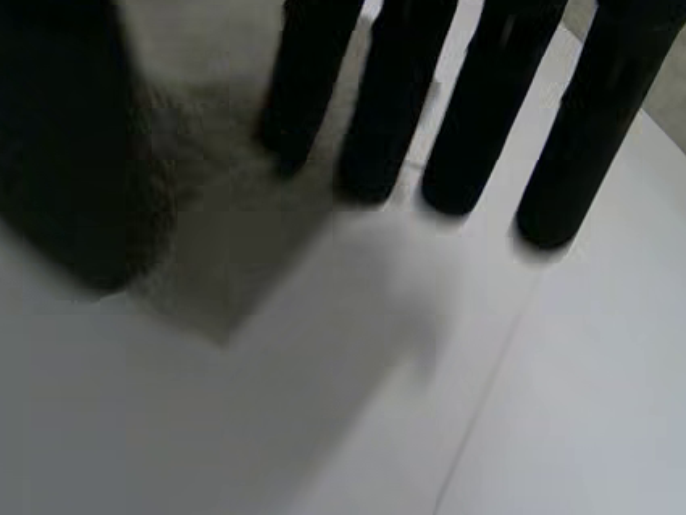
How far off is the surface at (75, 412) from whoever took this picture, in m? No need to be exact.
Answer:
It's roughly 0.12 m from the lens.
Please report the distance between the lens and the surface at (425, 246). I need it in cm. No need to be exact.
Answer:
23 cm or so.
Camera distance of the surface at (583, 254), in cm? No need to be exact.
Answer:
Close to 30 cm.
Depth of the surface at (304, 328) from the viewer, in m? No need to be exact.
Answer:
0.17 m or so.
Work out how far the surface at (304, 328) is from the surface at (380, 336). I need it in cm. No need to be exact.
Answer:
Close to 3 cm.
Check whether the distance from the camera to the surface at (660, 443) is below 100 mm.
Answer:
No
